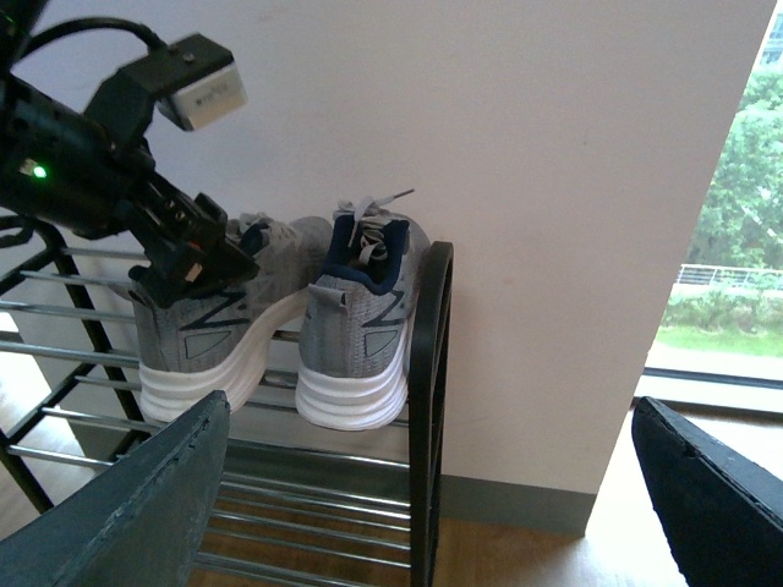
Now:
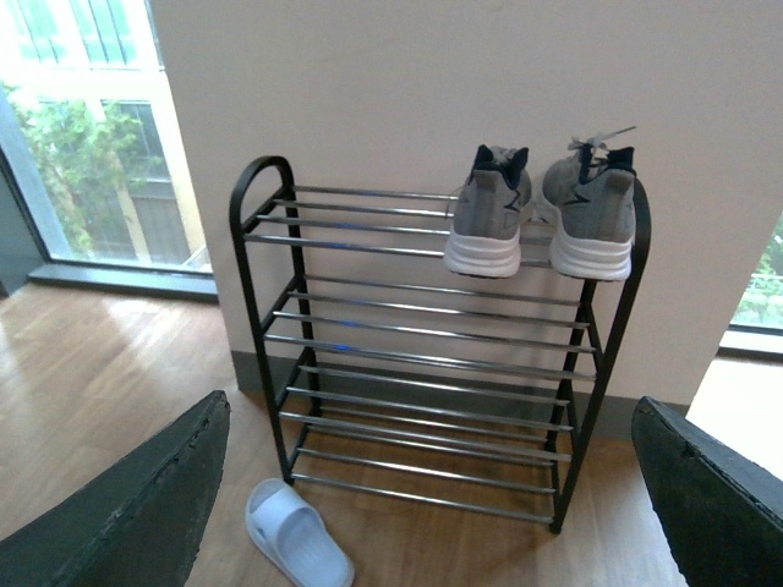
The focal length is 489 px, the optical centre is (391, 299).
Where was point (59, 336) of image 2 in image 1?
hidden
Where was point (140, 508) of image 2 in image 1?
on the gripper
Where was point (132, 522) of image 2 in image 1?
on the gripper
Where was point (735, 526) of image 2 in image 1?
on the gripper
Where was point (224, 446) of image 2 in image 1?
on the gripper
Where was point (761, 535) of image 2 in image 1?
on the gripper
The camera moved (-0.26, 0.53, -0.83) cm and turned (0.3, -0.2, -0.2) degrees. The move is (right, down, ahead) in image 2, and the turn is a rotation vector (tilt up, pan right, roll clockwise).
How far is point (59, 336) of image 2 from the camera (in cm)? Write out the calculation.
Match in image 1: hidden, so can't triangulate
Depth by eye ≈ 120.0 cm
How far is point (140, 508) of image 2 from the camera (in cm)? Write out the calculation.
Match in image 1: it moves with the camera, so can't triangulate
Depth by eye ≈ 6.9 cm
